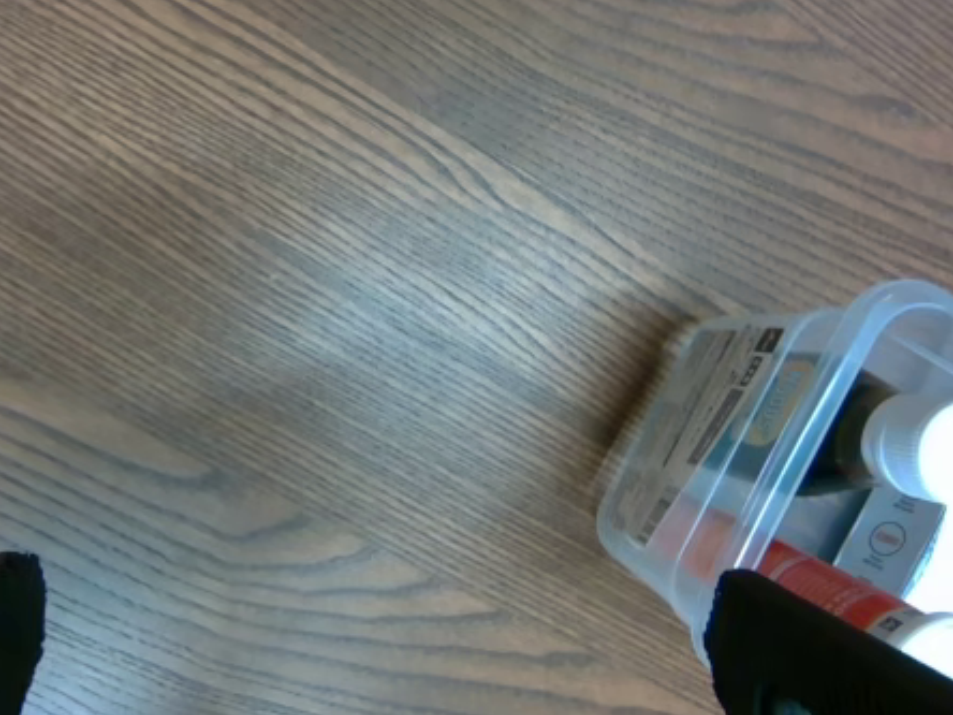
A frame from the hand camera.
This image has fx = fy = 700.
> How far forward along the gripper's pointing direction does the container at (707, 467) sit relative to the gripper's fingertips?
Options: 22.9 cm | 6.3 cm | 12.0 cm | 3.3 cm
12.0 cm
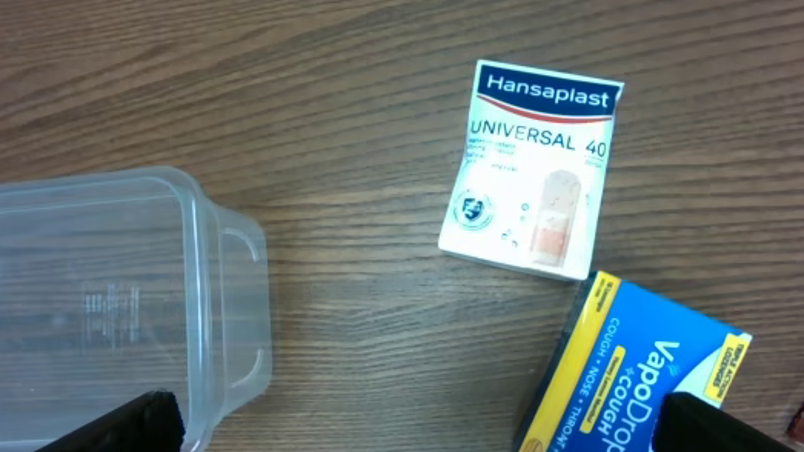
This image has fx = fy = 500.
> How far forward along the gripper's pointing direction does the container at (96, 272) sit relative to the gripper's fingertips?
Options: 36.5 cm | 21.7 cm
21.7 cm
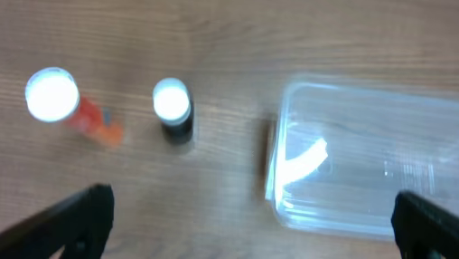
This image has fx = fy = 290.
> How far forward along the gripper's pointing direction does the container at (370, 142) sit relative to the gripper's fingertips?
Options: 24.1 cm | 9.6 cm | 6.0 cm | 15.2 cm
24.1 cm
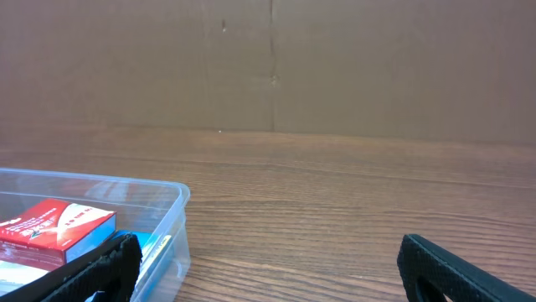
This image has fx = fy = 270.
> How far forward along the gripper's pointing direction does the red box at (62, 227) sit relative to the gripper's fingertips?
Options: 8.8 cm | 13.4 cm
13.4 cm
